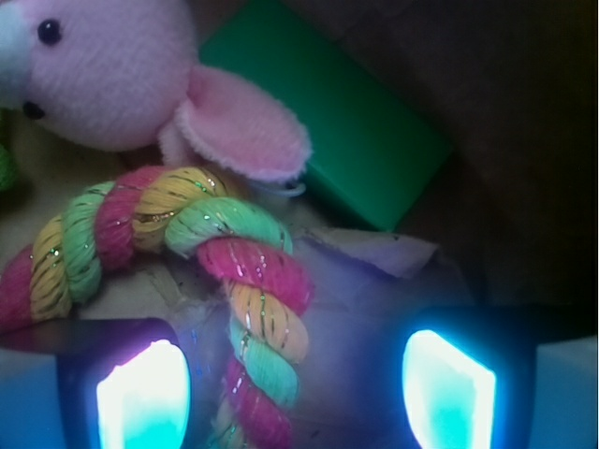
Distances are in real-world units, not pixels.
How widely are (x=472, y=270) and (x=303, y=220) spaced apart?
0.143 feet

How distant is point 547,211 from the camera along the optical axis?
67 millimetres

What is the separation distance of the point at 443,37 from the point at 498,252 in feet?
0.170

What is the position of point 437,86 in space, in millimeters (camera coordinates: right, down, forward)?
(36, -34, 70)

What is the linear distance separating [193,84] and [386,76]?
1.91 inches

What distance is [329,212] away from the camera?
0.232ft

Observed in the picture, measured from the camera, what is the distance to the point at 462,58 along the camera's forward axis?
0.066 metres

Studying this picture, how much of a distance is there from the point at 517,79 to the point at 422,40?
2.3 centimetres

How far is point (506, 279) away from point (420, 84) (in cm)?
5.2

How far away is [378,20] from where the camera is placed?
0.235 ft

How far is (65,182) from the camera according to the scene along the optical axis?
6.6 cm

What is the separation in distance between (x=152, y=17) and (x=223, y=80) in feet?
0.048

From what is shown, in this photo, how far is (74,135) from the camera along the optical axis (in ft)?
0.168

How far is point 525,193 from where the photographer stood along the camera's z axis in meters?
0.068

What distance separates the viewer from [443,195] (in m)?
0.074

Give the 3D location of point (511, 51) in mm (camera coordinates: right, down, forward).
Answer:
(49, -38, 61)

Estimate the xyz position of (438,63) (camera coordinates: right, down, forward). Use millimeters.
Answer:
(36, -39, 69)

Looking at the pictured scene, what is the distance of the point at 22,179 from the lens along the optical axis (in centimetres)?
6.4
